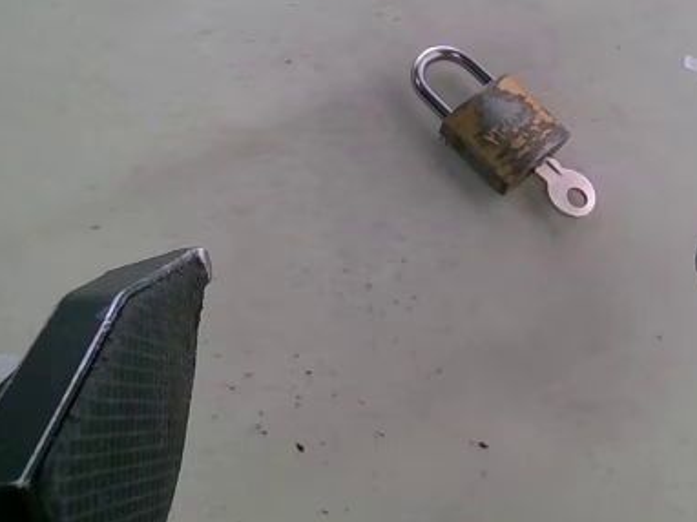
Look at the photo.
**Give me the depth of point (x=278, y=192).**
17.5 centimeters

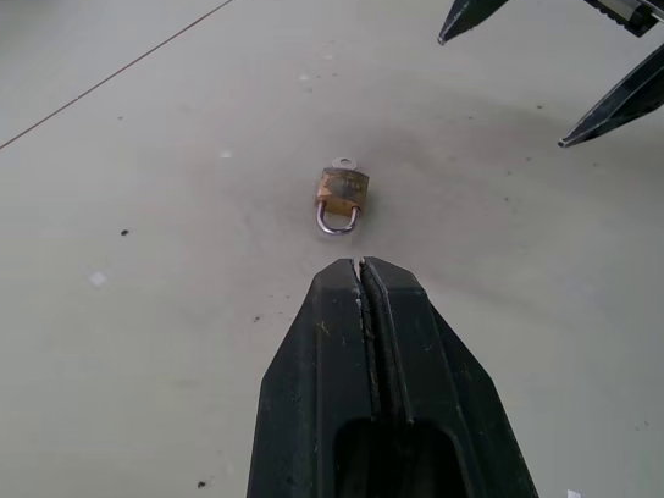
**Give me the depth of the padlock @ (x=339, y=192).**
23.1 centimeters

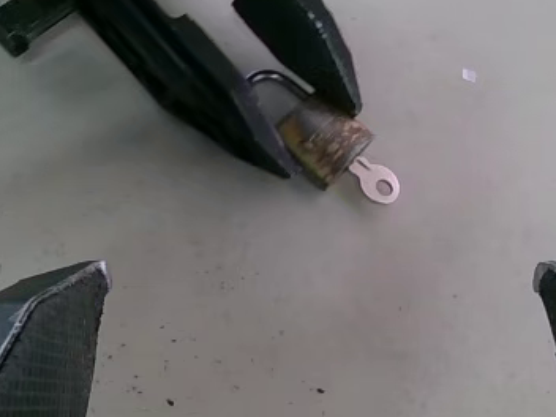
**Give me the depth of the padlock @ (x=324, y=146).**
18.7 centimeters

